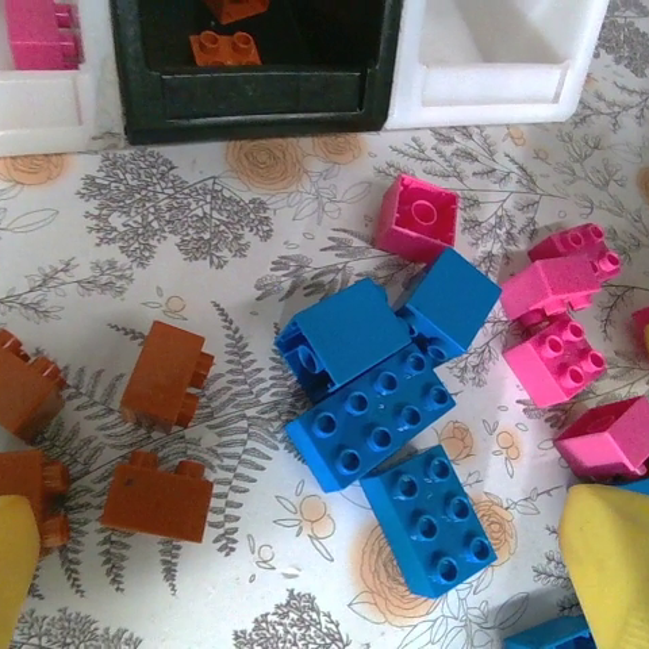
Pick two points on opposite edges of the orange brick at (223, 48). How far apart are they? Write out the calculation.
Actual size ≈ 3.0 cm
Edge pixels: (192, 48), (256, 48)
Apparent size = 256 - 192 = 64 px
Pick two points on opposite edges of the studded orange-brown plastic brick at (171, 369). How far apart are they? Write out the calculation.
Actual size ≈ 3.3 cm
Edge pixels: (152, 421), (185, 331)
Apparent size = sqrt((185 - 152)^2 + (421 - 331)^2) = 96 px
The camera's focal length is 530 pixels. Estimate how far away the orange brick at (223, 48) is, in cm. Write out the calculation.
Depth = focal length * actual size / apparent size = 530 * 3.0 / 64 = 24.8 cm
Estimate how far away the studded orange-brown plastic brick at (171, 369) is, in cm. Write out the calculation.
Depth = focal length * actual size / apparent size = 530 * 3.3 / 96 = 18.2 cm
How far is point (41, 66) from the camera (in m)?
0.22
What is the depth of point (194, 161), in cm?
24.8
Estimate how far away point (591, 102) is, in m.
0.35
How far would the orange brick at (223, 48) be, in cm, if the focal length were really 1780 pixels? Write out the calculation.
Depth = focal length * actual size / apparent size = 1780 * 3.0 / 64 = 83.4 cm
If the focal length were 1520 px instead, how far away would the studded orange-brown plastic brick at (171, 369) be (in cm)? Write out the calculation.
Depth = focal length * actual size / apparent size = 1520 * 3.3 / 96 = 52.2 cm
